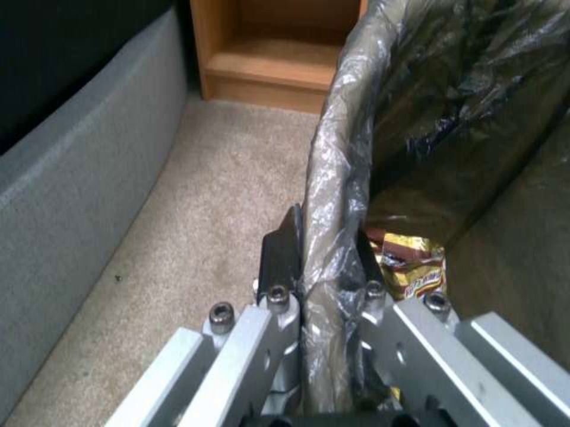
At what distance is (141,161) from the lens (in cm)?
54.1

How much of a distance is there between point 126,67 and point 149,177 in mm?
159

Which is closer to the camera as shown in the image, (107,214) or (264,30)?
(107,214)

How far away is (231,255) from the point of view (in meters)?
0.51

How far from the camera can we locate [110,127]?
0.45 m

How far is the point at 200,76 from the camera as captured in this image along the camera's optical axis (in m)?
0.76

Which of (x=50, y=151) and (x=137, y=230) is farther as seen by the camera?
(x=137, y=230)

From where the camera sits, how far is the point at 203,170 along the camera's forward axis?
2.074 feet

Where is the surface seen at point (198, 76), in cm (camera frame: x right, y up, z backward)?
(-24.8, 29.9, -83.7)

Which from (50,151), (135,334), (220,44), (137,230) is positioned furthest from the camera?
(220,44)

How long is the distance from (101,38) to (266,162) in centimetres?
33.9

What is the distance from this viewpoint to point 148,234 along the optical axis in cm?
52.8

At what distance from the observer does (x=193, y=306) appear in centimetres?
44.9

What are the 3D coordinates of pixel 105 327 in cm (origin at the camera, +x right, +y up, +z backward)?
(-26.2, -12.4, -42.5)

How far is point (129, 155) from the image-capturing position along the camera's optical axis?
502 millimetres

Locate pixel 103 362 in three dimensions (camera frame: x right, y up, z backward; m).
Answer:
(-0.249, -0.152, -0.397)

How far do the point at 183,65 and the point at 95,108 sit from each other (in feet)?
0.98

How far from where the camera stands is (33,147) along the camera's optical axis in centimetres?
34.4

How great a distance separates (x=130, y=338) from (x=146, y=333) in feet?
0.07

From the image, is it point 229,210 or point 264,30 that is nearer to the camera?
point 229,210

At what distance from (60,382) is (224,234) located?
277mm

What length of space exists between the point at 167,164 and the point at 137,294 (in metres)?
0.25

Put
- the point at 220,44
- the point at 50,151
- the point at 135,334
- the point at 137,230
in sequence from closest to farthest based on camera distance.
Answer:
the point at 50,151
the point at 135,334
the point at 137,230
the point at 220,44
